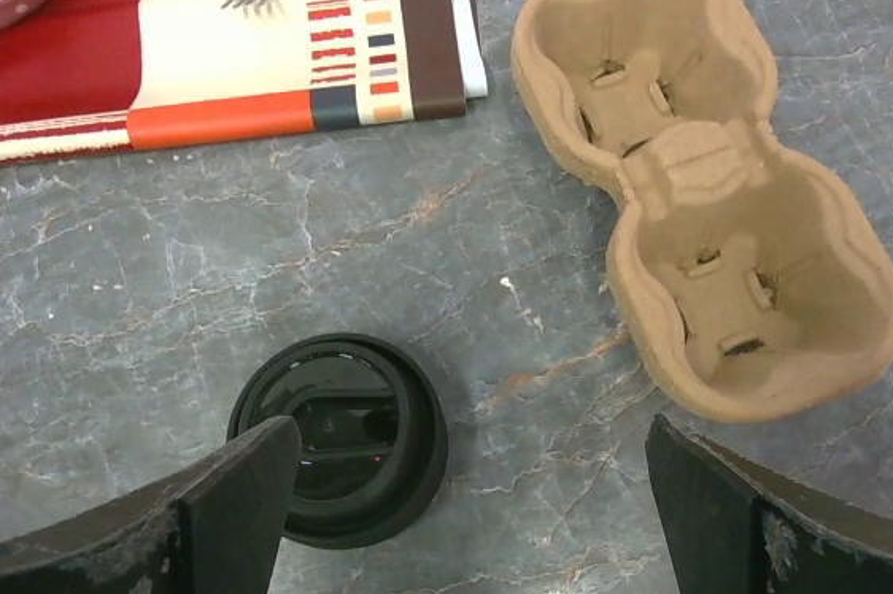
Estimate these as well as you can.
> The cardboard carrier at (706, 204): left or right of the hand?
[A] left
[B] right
B
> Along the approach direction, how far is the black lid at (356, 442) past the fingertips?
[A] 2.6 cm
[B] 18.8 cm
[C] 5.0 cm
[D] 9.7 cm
C
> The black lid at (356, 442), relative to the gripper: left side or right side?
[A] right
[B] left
B
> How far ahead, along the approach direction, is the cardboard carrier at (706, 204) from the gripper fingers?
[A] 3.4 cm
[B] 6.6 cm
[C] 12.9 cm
C
